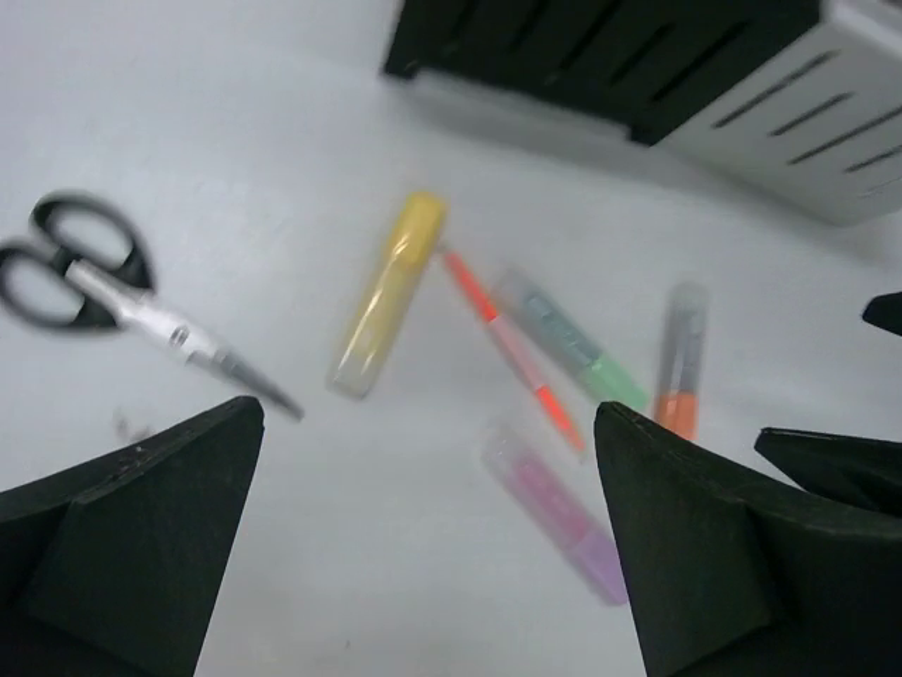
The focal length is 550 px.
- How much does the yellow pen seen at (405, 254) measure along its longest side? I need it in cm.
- Somewhere around 12 cm.
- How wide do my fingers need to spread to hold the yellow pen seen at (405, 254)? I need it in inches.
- roughly 1 in
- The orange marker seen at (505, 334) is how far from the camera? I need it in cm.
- Estimated at 32 cm.
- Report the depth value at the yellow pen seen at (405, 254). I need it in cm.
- I'd say 30 cm.
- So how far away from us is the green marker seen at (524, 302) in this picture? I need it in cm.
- It's roughly 32 cm from the lens.
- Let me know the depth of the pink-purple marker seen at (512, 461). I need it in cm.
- It's 31 cm away.
